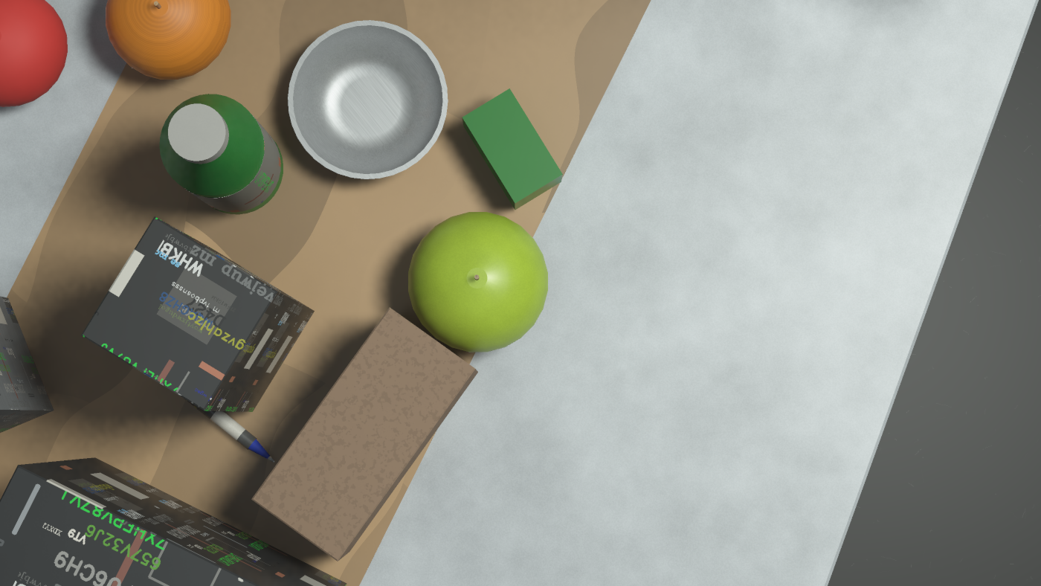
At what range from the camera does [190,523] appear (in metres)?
1.20

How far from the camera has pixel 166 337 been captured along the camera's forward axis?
1092 mm

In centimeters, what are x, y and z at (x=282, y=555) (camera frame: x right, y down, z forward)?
(-13.8, 15.2, 126.2)

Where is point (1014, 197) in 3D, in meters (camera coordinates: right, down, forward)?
(0.460, -0.089, 2.033)

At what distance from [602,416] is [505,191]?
0.475 feet

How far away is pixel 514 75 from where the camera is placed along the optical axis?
1.30 m

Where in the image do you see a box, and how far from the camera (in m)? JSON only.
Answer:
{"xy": [197, 321], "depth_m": 1.092}

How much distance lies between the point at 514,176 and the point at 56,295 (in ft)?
0.93

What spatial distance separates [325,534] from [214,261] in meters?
0.19

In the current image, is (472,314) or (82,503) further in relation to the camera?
(472,314)

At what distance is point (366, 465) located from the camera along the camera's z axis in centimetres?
120.0

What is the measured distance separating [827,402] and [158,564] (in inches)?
16.64

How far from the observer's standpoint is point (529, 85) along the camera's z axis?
4.276ft

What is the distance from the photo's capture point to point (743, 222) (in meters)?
1.30

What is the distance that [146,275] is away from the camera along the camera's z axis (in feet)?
3.59

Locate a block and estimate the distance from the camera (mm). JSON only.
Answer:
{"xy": [512, 149], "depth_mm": 1260}

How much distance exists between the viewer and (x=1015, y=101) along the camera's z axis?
2.04 meters

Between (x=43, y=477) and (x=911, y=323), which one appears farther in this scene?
(x=911, y=323)
